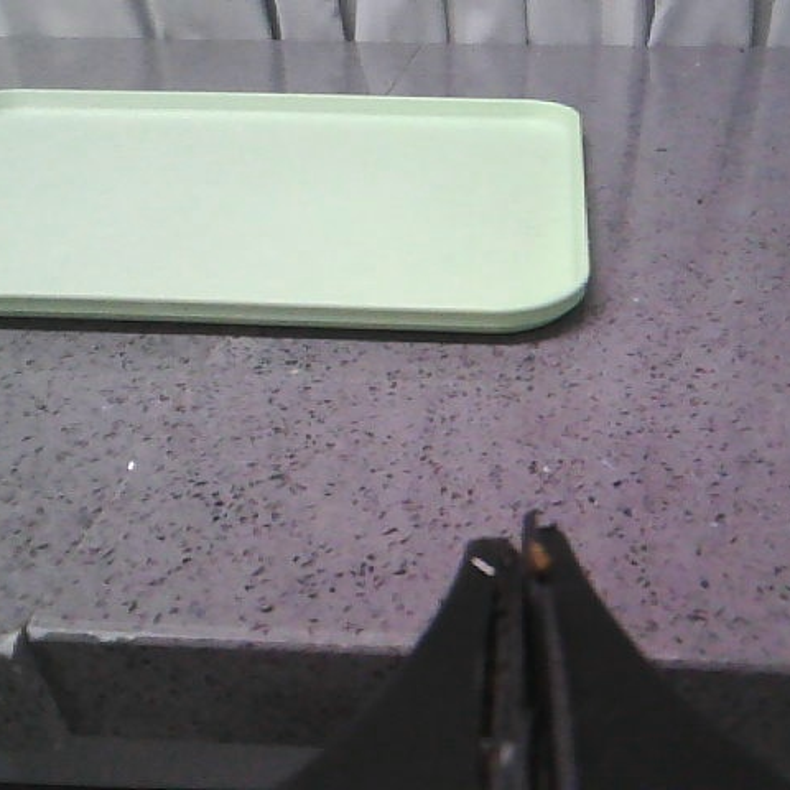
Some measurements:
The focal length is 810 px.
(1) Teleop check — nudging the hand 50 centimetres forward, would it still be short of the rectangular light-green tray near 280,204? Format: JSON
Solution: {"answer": false}
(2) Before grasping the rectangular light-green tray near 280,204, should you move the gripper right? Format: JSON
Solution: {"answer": false}
